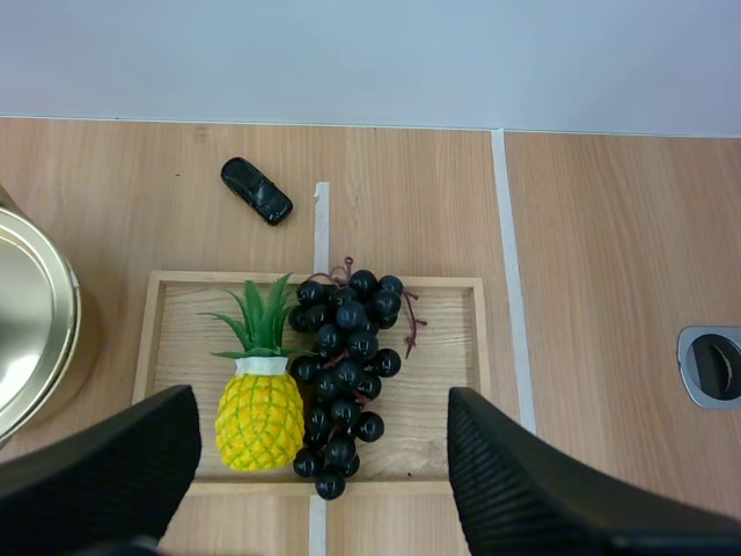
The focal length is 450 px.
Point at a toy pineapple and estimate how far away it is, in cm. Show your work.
Position in the image: (261, 405)
Opposite edges: (254, 284), (261, 469)
Size in the image = sqrt((261 - 254)^2 + (469 - 284)^2) = 185 px
True size ≈ 12.2 cm
Distance = focal length * true size / size in the image = 450 * 12.2 / 185 = 29.7 cm
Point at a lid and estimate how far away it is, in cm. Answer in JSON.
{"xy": [37, 300], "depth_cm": 29.3}
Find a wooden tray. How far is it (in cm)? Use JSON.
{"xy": [408, 462], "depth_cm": 33.9}
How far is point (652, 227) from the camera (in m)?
0.413
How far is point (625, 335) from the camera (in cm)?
38.4
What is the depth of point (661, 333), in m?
0.387
